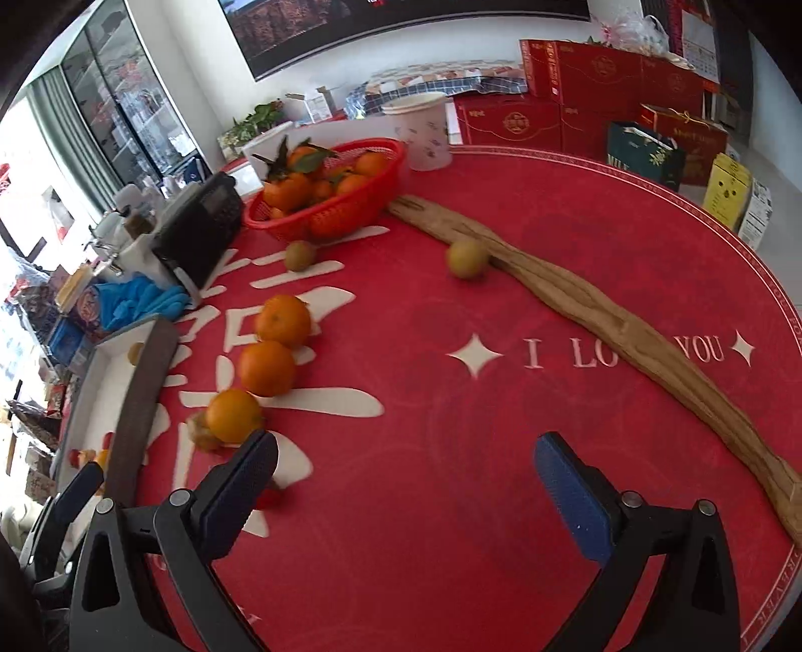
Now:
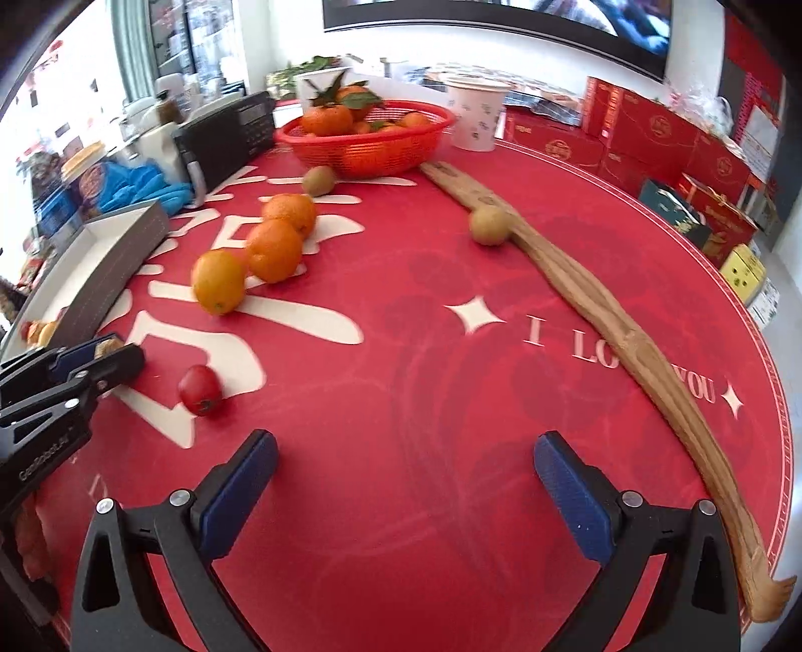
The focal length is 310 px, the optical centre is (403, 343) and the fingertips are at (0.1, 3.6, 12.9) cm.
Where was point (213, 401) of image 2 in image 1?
[273, 495]
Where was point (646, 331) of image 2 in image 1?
[640, 316]
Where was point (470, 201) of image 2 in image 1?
[444, 234]
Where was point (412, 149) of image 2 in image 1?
[375, 196]
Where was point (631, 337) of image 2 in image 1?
[626, 329]
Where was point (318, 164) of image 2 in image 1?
[293, 239]
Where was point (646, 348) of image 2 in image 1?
[644, 336]
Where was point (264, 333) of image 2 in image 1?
[298, 424]
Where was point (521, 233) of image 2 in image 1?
[499, 255]
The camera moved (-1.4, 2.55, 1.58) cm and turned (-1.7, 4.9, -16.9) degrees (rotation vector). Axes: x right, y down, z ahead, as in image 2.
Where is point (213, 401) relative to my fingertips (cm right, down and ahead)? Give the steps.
Match in image 1: (273, 495)
Lens distortion: too large to triangulate
Depth by eye ≈ 11.5 cm
Right of the camera ≈ -8.3 cm
Down from the camera ≈ 2.6 cm
Offset = (right, down, depth) − fingertips = (-8.3, 2.6, 11.5) − (0.1, 3.6, 12.9) = (-8.4, -1.0, -1.4) cm
Between the fingers? no
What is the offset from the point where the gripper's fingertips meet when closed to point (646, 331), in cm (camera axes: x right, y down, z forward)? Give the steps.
Match in image 1: (640, 316)
Lens distortion: too large to triangulate
Depth by eye ≈ 14.6 cm
Right of the camera ≈ 14.8 cm
Down from the camera ≈ -0.7 cm
Offset = (right, down, depth) − fingertips = (14.8, -0.7, 14.6) − (0.1, 3.6, 12.9) = (14.7, -4.3, 1.7) cm
Between the fingers? no
